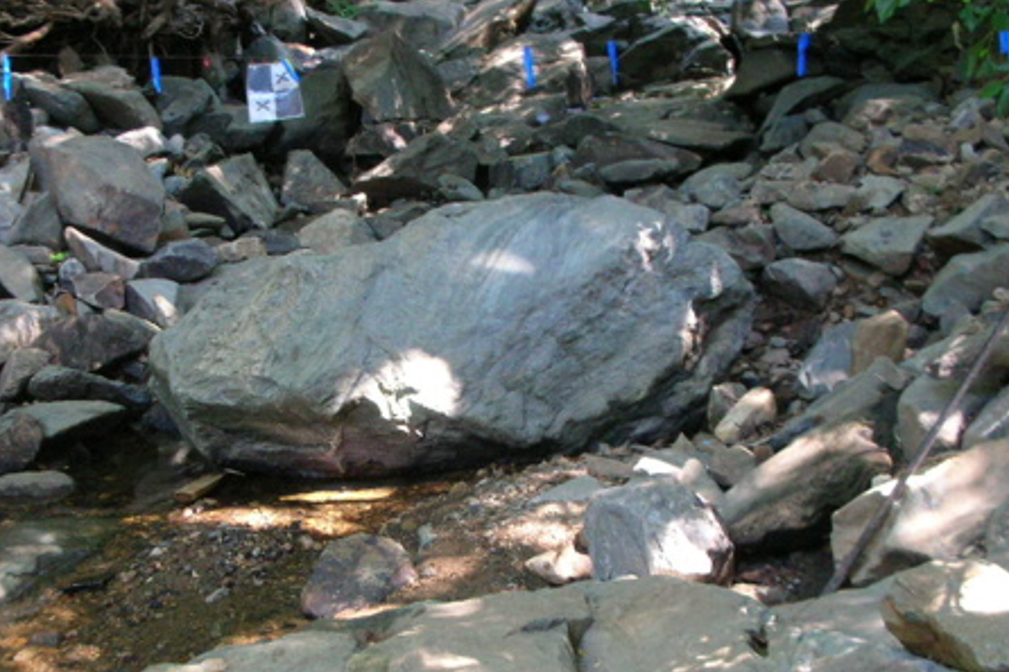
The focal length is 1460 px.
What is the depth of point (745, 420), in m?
3.940
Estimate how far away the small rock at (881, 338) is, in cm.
430.0
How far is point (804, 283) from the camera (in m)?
4.785
